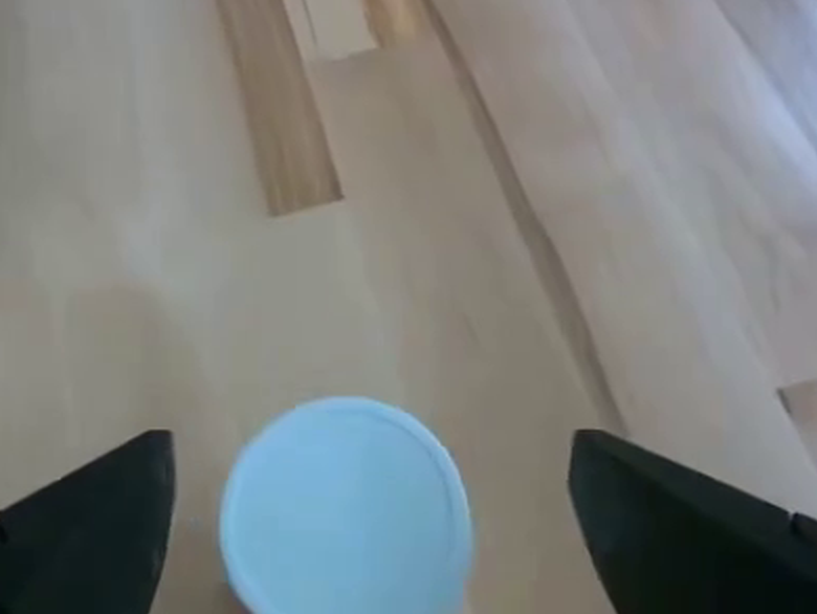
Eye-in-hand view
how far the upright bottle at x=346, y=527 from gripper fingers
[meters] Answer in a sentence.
The gap from the gripper tips to the upright bottle at x=346, y=527 is around 0.016 m.
